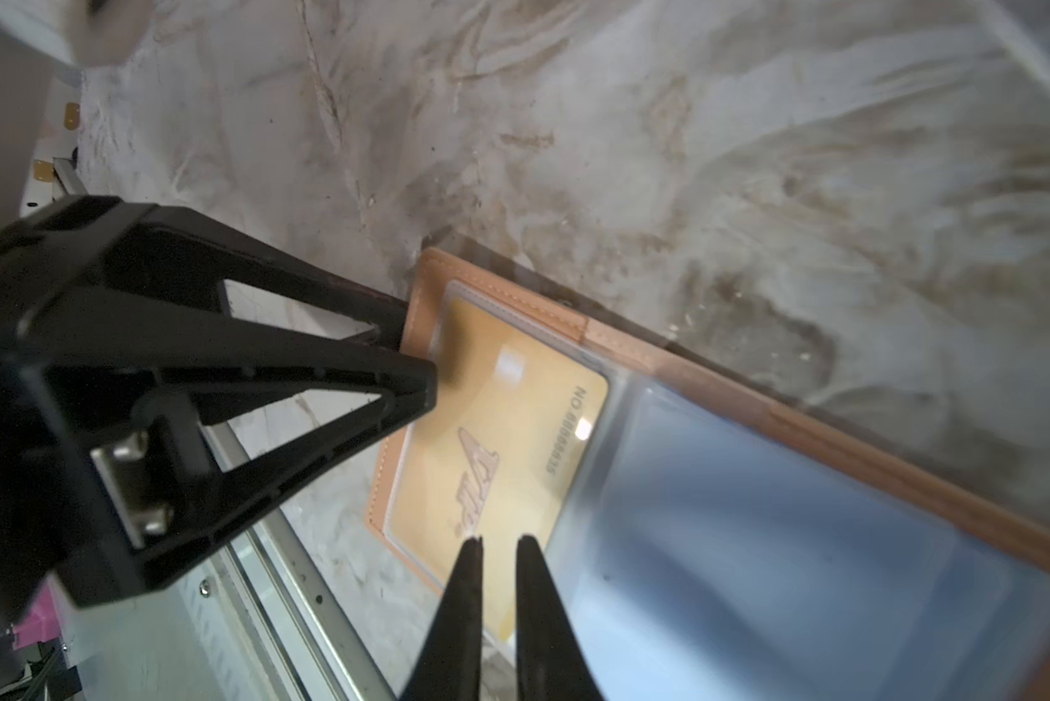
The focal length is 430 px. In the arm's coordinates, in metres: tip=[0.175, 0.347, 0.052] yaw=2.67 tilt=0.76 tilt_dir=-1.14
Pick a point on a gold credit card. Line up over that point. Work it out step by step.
Gold credit card: at (493, 451)
Going straight down, the gripper lands at: (557, 512)
Offset right in the image ~ -0.021 m
Offset up in the image ~ 0.013 m
Image right, in the arm's axes = (cos(yaw), sin(yaw)) = (cos(2.67), sin(2.67)) = (-0.891, 0.454)
Image up, in the arm's axes = (-sin(yaw), cos(yaw)) = (-0.454, -0.891)
Move = offset right * image right + offset up * image up = -0.021 * (-0.891, 0.454) + 0.013 * (-0.454, -0.891) = (0.013, -0.021) m
Target = tip + move = (0.175, 0.347) + (0.013, -0.021) = (0.188, 0.326) m
Distance to move = sqrt(0.013**2 + (-0.021)**2) = 0.025 m
Already lined up (within 0.02 m)? 0.025 >= 0.02, so no
